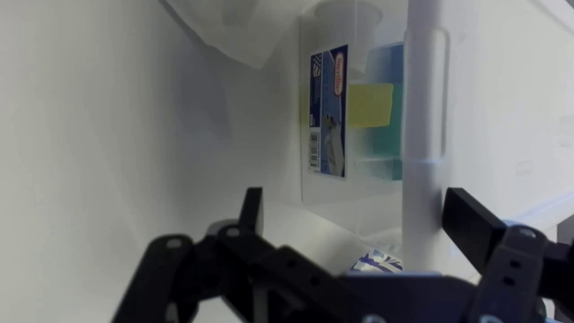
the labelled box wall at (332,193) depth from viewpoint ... 23.9 cm
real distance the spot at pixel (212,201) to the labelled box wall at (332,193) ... 8.5 cm
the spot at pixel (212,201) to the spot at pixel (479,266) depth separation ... 8.2 cm
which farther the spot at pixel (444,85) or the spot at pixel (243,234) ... The spot at pixel (444,85)
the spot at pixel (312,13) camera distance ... 24.9 cm
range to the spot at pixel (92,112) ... 16.8 cm
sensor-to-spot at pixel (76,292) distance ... 16.5 cm
